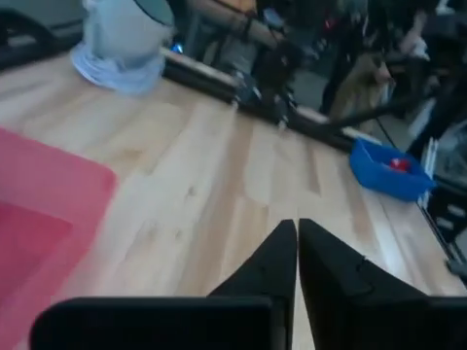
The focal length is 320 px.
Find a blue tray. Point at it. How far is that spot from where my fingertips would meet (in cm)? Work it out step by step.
Where the fingertips would meet: at (299, 233), depth: about 11.0 cm
Blue tray: at (392, 170), depth: about 58.2 cm
Ahead = object depth - fingertip depth = 58.2 - 11.0 = 47.2 cm
Right of the fingertips: about 21.6 cm
Down from the fingertips: about -3.3 cm
Distance = sqrt(ahead^2 + right^2 + down^2) = sqrt(47.2^2 + 21.6^2 + (-3.3)^2) = 52.0 cm
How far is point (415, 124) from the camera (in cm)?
69.7
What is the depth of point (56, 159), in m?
0.257
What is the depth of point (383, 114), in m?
0.677
